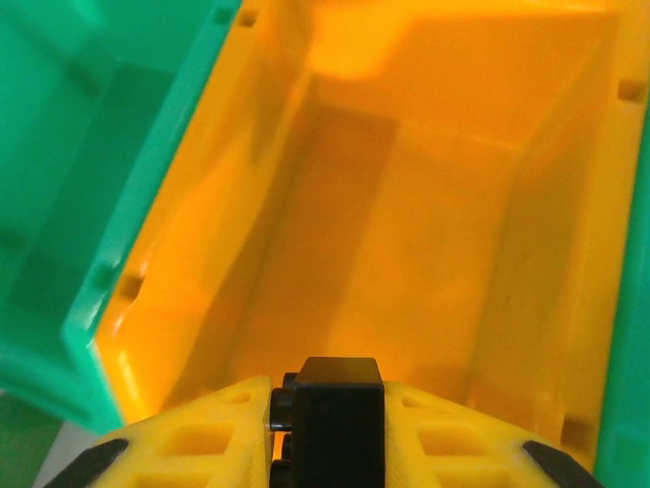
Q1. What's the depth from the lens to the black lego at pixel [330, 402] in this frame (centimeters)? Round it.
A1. That's 8 centimeters.

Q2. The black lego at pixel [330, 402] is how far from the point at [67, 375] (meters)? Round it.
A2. Straight line: 0.11 meters.

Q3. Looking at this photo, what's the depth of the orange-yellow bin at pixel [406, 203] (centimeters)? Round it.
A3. Somewhere near 18 centimeters.

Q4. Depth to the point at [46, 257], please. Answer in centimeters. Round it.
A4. Its depth is about 20 centimeters.

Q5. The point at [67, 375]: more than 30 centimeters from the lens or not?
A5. nope

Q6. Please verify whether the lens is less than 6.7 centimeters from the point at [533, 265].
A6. nope

